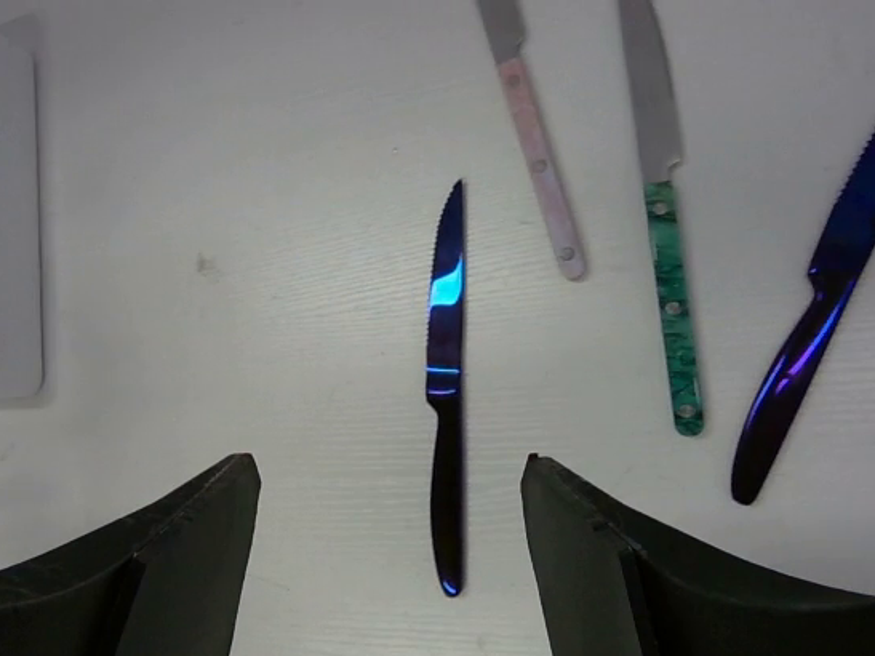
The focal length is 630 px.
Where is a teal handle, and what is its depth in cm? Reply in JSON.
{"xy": [664, 224], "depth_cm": 28.1}
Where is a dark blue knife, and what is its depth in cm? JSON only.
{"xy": [447, 303], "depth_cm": 32.8}
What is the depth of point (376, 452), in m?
0.346
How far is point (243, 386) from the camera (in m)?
0.383
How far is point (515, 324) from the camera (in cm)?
31.5
